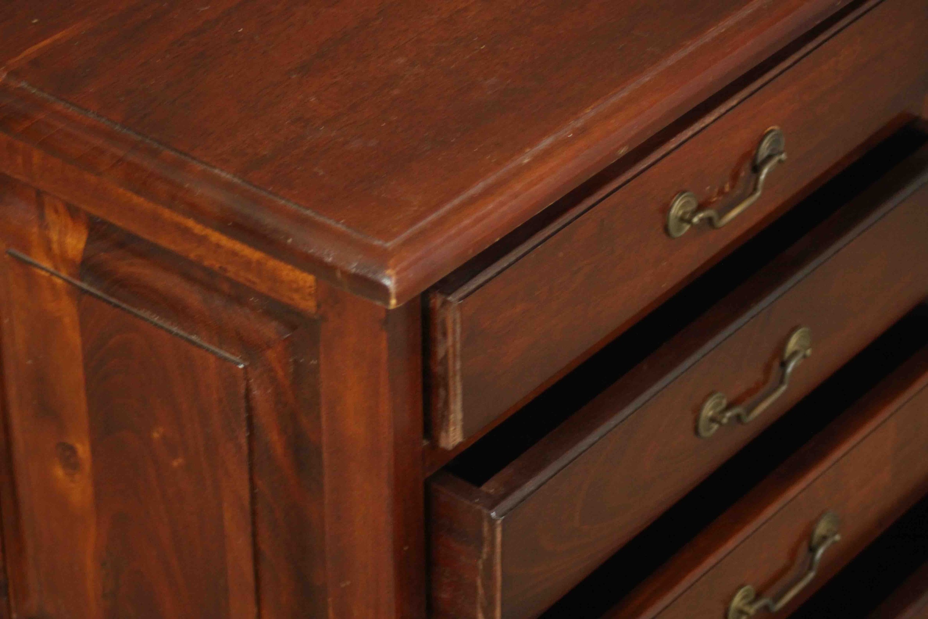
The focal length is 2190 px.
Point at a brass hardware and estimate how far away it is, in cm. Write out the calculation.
Location: (712, 216)
Endpoints: (669, 234), (785, 146)
Span in the image = √((785 - 669)² + (234 - 146)²) = 146 px
Physical span ≈ 9.0 cm
Distance from the camera = focal length × physical span / span in the image = 2190 × 9.0 / 146 = 135.0 cm
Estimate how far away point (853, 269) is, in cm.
150.7
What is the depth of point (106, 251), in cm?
128.3
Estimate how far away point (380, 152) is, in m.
1.191
